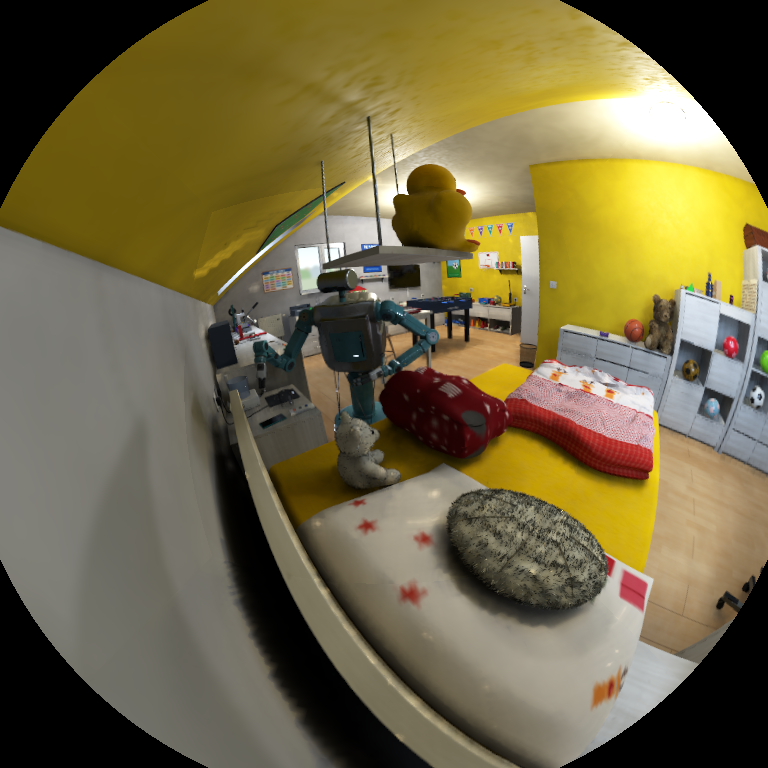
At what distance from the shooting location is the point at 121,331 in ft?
0.682

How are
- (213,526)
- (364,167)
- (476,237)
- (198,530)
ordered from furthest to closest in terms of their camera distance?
(476,237) → (364,167) → (213,526) → (198,530)

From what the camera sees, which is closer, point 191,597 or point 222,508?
point 191,597

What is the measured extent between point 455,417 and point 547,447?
0.518 metres

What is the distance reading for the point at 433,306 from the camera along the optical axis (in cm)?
372.7

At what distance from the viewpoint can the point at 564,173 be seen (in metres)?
1.643

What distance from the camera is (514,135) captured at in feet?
4.489

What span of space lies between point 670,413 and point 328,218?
6088mm

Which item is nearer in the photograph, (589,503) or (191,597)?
(191,597)

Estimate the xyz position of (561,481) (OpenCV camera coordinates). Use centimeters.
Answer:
(70.1, 38.5, 78.3)

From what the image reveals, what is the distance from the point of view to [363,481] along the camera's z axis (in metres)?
0.857

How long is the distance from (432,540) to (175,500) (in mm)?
529

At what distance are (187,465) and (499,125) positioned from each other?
300.6 cm

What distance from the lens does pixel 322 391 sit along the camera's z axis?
2.936 m

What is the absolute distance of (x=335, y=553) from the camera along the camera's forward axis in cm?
47.8

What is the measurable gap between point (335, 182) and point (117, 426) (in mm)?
1669

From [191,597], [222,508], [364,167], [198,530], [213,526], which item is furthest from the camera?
[364,167]

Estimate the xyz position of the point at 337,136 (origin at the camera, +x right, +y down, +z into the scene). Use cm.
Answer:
(-11.2, -59.8, 40.0)

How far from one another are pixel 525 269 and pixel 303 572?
4.908 metres

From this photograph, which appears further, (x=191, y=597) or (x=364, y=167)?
(x=364, y=167)

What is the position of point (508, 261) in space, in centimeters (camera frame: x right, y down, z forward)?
(279.4, -274.9, 478.2)

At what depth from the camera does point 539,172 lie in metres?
1.873

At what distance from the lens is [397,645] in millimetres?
276
